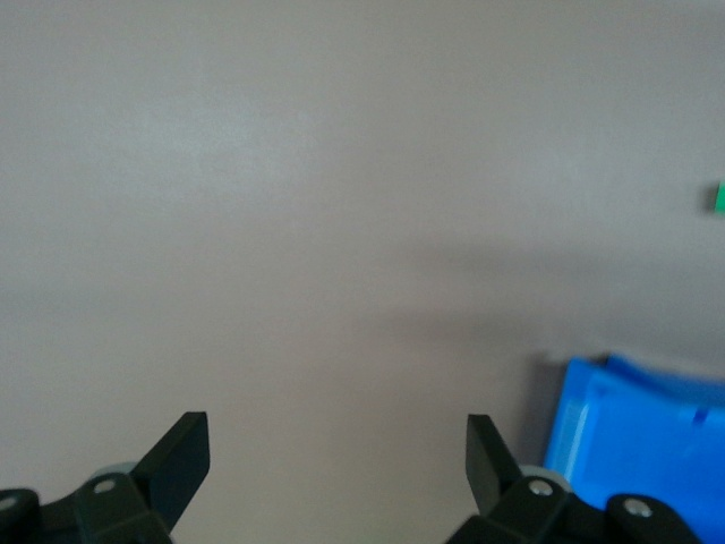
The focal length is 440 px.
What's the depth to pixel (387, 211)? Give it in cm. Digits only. 54.7
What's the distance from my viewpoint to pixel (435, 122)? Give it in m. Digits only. 0.530
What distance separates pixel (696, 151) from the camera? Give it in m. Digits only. 0.526
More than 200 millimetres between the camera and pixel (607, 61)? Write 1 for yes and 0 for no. 1
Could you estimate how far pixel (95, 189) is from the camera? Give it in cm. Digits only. 53.9
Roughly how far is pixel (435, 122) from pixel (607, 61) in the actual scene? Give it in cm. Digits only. 21.0
